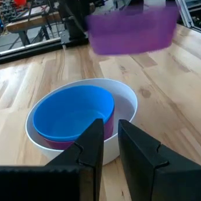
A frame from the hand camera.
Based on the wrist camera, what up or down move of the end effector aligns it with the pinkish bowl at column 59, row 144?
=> Down: 0.081 metres.
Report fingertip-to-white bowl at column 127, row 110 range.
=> 0.192 metres.
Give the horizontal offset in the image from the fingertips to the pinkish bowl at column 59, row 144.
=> Left: 0.055 metres.
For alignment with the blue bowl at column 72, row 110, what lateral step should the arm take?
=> Left: 0.050 metres.
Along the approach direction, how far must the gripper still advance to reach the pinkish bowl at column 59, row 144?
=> 0.108 metres.
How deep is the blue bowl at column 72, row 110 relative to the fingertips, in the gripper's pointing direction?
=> 0.215 metres.
